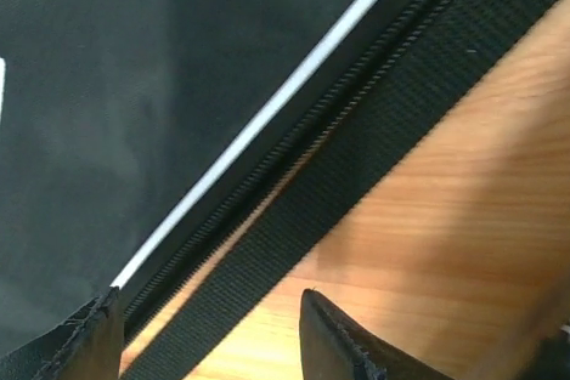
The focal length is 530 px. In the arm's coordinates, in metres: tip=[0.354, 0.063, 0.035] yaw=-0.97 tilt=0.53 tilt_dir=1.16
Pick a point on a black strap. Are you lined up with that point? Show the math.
Black strap: at (436, 63)
Spot straight below the gripper: (231, 265)
Error right in the picture ≈ 0.049 m
Error up in the picture ≈ 0.065 m
Picture right, in the arm's axes = (cos(yaw), sin(yaw)) = (cos(-0.97), sin(-0.97)) = (0.565, -0.825)
Picture up, in the arm's axes = (-sin(yaw), cos(yaw)) = (0.825, 0.565)
Move = error right · picture right + error up · picture up = 0.049 · (0.565, -0.825) + 0.065 · (0.825, 0.565) = (0.081, -0.004) m
New position = tip + move = (0.354, 0.063) + (0.081, -0.004) = (0.435, 0.059) m
Distance to move = √(0.081² + (-0.004)²) = 0.081 m
Lined up (within 0.02 m)? 0.081 ≥ 0.02, so no
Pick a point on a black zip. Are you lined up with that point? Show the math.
Black zip: at (302, 141)
Spot straight below the gripper: (231, 265)
Error right in the picture ≈ 0.020 m
Error up in the picture ≈ 0.045 m
Picture right, in the arm's axes = (cos(yaw), sin(yaw)) = (cos(-0.97), sin(-0.97)) = (0.565, -0.825)
Picture up, in the arm's axes = (-sin(yaw), cos(yaw)) = (0.825, 0.565)
Move = error right · picture right + error up · picture up = 0.020 · (0.565, -0.825) + 0.045 · (0.825, 0.565) = (0.048, 0.009) m
New position = tip + move = (0.354, 0.063) + (0.048, 0.009) = (0.402, 0.072) m
Distance to move = √(0.048² + 0.009²) = 0.049 m
Lined up (within 0.02 m)? 0.049 ≥ 0.02, so no
